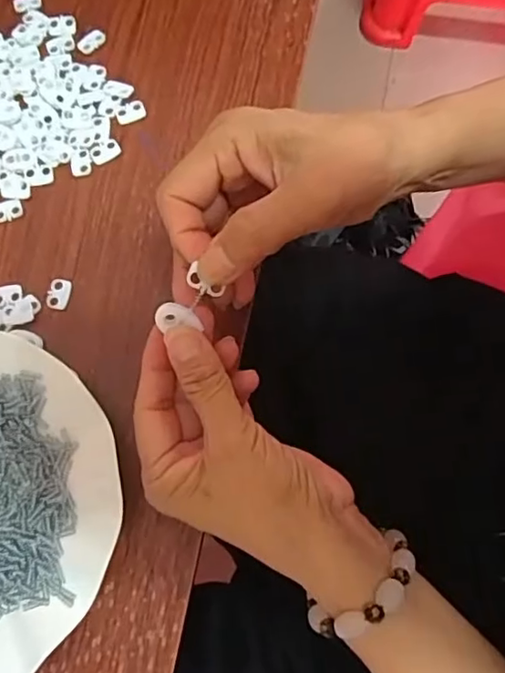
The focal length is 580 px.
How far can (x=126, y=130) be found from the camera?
0.373 m

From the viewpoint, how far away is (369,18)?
1012mm

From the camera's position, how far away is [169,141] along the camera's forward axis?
0.371 meters

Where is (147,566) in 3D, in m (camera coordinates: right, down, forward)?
(-0.059, 0.127, 0.303)

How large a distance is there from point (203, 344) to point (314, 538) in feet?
0.315

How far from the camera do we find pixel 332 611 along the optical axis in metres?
0.243

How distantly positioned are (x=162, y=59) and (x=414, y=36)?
0.755 metres

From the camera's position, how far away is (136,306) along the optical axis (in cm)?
34.8

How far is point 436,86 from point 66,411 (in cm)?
89.6

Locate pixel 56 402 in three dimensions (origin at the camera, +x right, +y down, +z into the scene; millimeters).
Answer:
(-109, 37, 310)

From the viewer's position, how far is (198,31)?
1.305ft

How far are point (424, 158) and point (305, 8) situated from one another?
192mm

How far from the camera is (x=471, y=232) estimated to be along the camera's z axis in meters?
0.427

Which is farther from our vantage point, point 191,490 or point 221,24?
point 221,24

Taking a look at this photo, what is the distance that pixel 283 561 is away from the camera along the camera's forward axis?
0.242 meters

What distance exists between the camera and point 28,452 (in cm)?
30.4

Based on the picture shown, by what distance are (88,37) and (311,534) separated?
1.133 feet

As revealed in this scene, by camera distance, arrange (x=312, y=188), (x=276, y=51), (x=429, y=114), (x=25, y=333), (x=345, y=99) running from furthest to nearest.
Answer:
1. (x=345, y=99)
2. (x=276, y=51)
3. (x=25, y=333)
4. (x=429, y=114)
5. (x=312, y=188)

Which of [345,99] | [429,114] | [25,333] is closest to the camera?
[429,114]

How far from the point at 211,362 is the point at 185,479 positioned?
0.054 m

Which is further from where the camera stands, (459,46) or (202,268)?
(459,46)

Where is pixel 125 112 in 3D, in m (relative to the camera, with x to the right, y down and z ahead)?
(-0.084, -0.142, 0.375)

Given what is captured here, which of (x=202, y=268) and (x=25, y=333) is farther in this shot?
(x=25, y=333)
